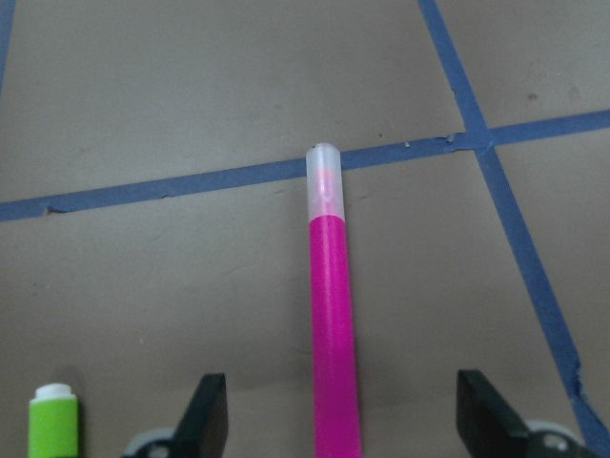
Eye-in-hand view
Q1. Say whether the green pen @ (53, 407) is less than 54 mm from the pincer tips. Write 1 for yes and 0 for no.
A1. 0

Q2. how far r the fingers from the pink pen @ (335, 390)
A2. ~0.3 cm

